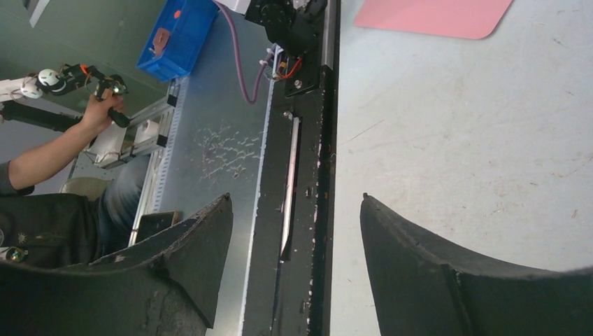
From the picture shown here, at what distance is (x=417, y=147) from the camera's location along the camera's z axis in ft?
1.182

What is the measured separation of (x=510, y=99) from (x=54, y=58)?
1834 millimetres

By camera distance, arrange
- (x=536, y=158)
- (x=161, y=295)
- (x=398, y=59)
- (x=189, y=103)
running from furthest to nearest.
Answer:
1. (x=189, y=103)
2. (x=398, y=59)
3. (x=536, y=158)
4. (x=161, y=295)

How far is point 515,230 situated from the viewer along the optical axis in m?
0.276

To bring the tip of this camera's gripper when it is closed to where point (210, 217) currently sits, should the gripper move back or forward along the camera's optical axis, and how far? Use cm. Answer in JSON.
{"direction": "back", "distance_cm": 3.8}

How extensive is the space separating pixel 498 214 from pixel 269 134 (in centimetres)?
36.4

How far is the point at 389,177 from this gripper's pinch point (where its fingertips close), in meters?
0.249

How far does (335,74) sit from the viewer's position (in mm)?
498

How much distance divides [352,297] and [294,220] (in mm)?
136

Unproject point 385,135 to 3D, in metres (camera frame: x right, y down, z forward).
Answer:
(0.113, -0.043, 0.393)

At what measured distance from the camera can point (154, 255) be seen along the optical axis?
7.8cm

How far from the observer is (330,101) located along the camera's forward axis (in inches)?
19.21

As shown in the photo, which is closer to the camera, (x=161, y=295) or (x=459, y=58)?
(x=161, y=295)

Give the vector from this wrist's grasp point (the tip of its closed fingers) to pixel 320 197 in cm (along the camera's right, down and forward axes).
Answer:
(3.2, 2.4, 28.2)

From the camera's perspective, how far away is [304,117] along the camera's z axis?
495 millimetres

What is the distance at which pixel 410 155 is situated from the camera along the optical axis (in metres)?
0.363

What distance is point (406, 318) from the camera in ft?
0.284

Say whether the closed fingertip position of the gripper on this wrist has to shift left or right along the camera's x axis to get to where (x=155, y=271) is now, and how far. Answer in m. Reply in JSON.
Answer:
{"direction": "left", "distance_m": 0.031}

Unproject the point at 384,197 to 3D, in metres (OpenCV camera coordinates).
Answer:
(0.105, 0.036, 0.368)

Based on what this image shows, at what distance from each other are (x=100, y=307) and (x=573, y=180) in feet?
1.133

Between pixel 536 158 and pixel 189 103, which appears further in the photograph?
pixel 189 103

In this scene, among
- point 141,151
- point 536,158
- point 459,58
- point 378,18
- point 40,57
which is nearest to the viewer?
point 536,158

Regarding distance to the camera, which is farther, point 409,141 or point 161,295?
point 409,141

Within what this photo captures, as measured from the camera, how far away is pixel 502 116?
12.27 inches

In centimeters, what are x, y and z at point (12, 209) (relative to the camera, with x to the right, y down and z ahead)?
(-89.5, 12.9, 93.2)

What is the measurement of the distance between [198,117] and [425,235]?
706mm

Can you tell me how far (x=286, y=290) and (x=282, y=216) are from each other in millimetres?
104
